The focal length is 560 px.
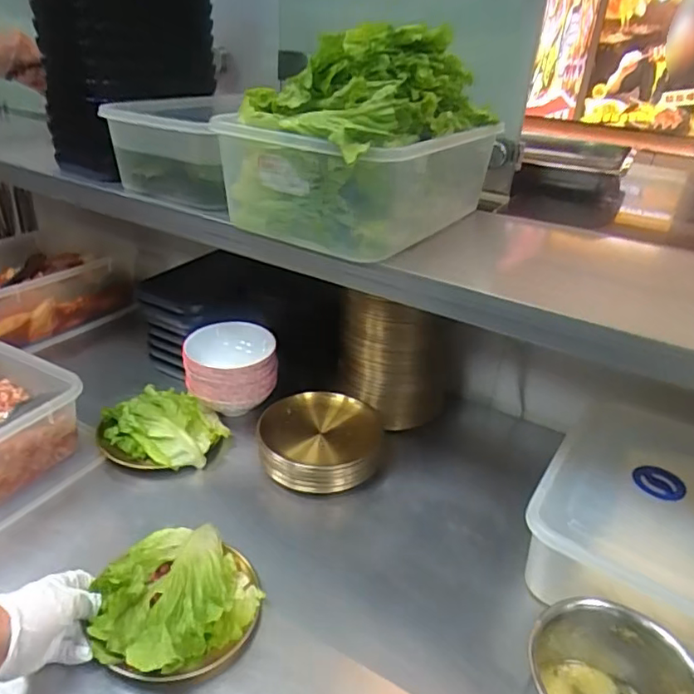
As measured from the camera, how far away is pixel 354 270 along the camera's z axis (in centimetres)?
59.4

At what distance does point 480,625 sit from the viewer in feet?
1.948

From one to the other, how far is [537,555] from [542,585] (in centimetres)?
3.7

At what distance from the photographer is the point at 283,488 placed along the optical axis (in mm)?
736

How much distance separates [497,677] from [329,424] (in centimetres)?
36.2

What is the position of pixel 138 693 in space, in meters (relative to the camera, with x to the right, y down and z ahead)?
(-0.186, 0.308, 0.502)

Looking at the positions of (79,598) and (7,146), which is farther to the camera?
(7,146)

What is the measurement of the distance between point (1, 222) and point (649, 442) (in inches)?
57.78

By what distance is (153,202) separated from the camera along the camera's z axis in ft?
2.454

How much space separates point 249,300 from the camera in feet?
2.782

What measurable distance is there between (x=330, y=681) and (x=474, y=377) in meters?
0.481

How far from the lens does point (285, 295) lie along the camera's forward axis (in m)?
0.811

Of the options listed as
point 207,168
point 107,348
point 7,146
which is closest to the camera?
point 207,168

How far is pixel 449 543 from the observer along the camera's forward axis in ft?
2.213

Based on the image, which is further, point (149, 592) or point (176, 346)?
point (176, 346)

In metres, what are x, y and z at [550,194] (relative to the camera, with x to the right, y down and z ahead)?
(0.298, -0.223, 0.826)

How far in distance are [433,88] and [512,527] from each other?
1.664ft

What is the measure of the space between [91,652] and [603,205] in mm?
868

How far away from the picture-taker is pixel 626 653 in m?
0.508

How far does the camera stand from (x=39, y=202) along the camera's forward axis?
132.3 centimetres

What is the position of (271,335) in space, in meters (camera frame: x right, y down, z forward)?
(-0.115, -0.017, 0.867)

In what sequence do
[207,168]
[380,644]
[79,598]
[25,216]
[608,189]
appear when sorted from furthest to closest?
[25,216]
[608,189]
[207,168]
[380,644]
[79,598]

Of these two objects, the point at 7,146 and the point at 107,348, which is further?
the point at 7,146
